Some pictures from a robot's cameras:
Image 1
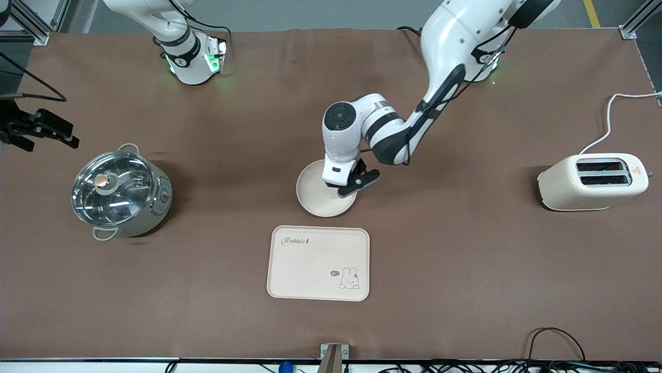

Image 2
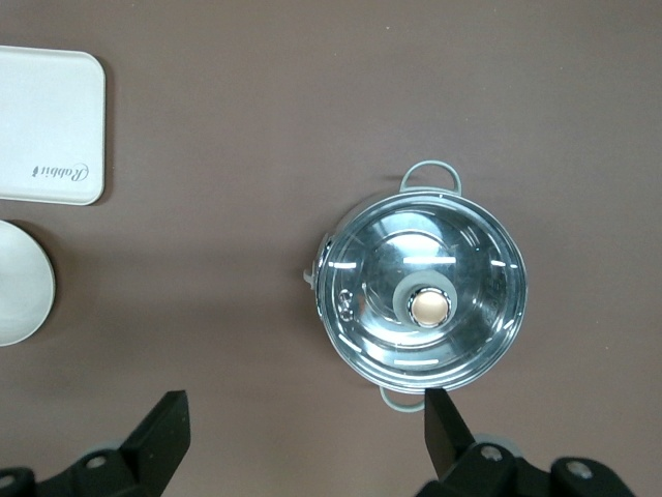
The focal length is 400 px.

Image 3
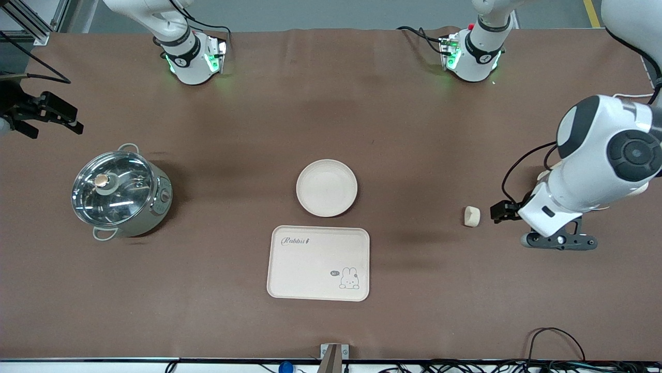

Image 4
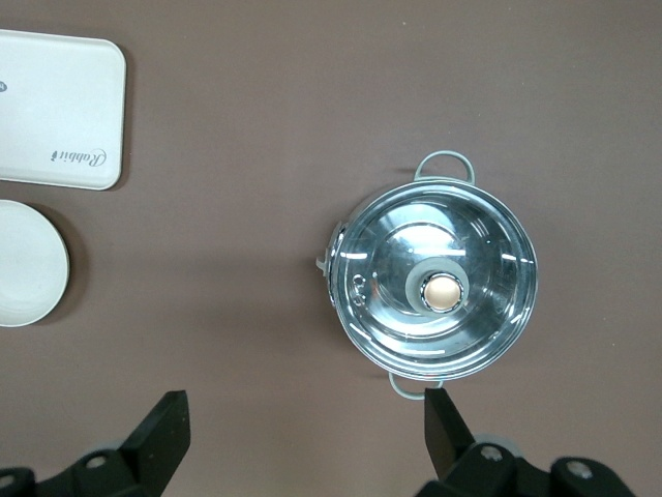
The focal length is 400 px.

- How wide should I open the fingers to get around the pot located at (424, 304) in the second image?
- 9.4in
